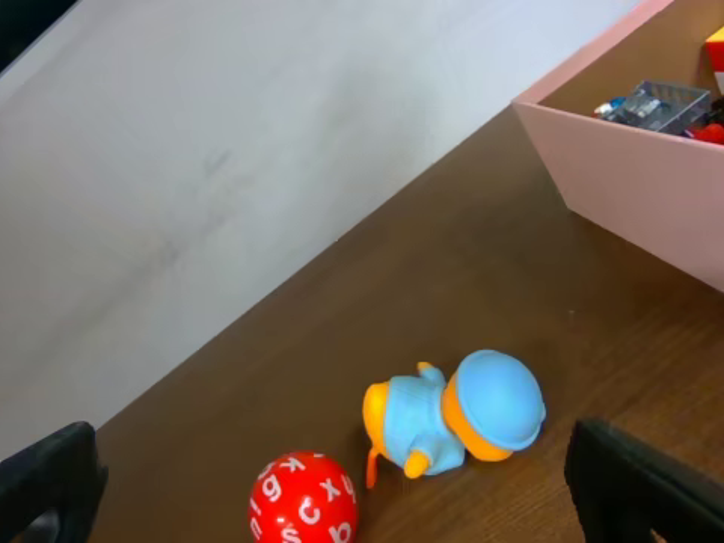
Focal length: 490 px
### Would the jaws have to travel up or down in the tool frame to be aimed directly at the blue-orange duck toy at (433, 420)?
Down.

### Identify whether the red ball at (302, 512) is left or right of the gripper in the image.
Left.

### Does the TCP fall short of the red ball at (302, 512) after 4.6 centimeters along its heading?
Yes.

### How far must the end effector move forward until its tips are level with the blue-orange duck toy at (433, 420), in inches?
Approximately 5.5 inches.

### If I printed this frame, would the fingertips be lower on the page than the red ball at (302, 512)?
No.

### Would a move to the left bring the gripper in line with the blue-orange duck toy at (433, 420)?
No.

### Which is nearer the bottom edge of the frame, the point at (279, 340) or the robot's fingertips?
The robot's fingertips.

